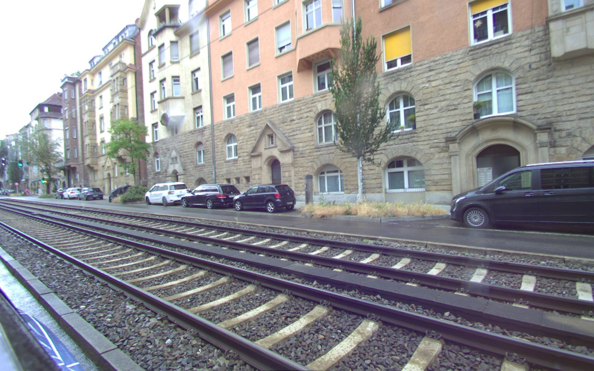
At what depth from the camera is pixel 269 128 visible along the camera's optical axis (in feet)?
71.4

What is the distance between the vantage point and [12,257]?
260 inches

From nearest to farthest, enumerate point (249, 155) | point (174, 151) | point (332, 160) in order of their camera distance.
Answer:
point (332, 160)
point (249, 155)
point (174, 151)

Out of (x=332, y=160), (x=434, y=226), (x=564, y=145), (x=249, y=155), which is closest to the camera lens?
(x=434, y=226)

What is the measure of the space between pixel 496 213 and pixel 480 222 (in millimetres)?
511

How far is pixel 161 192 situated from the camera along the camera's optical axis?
22.6m

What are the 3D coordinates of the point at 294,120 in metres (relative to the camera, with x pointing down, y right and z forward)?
(-4.07, 0.16, 20.32)

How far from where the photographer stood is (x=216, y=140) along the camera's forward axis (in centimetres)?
2611

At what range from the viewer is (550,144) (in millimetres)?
11901

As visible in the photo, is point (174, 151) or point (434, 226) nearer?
point (434, 226)

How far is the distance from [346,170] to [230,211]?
23.4ft

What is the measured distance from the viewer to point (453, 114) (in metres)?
14.1

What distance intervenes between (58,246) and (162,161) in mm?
25238

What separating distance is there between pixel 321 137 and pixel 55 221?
14.8 meters

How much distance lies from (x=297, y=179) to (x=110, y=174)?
32.8 metres

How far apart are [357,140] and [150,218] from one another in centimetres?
972

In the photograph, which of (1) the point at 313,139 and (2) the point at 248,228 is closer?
(2) the point at 248,228

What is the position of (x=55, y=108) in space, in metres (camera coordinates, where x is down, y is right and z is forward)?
(-16.74, -53.53, 69.81)

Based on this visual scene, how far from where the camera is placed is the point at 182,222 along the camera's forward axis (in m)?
12.1

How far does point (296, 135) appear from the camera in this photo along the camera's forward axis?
20292 mm

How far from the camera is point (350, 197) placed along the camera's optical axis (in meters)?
17.7

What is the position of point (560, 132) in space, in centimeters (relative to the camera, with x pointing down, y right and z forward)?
(-193, 1022, 1177)

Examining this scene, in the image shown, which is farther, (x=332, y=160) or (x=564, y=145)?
(x=332, y=160)
